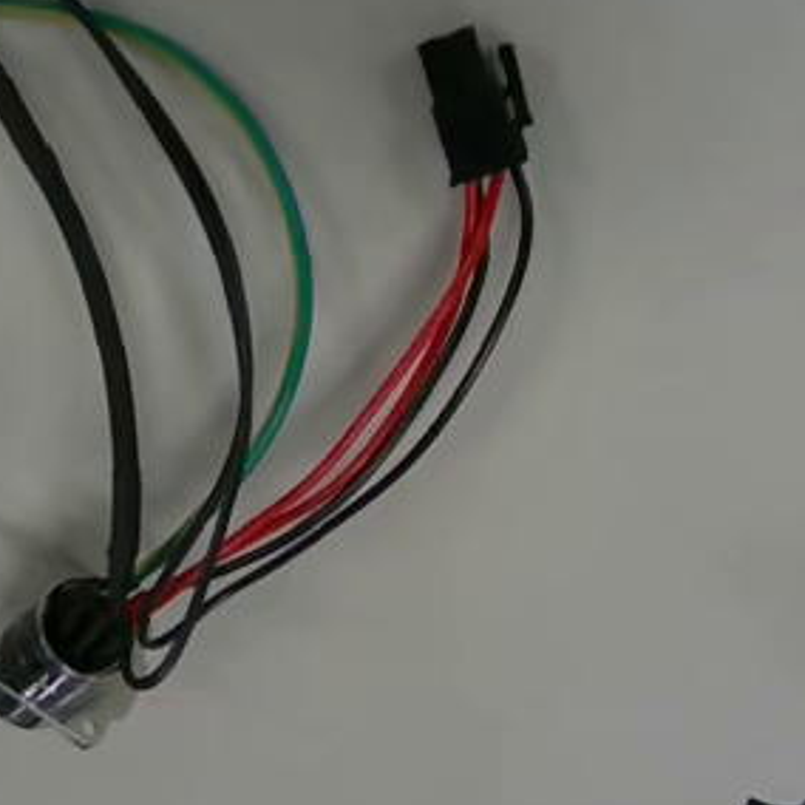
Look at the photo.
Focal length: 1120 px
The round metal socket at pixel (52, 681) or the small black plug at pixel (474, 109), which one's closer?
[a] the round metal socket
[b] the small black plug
[b]
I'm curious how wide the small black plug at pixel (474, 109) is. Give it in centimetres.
1.6cm
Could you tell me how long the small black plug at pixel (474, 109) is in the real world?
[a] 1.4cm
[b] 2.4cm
[b]
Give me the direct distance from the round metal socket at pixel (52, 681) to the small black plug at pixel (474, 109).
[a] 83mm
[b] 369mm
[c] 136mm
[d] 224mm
[c]
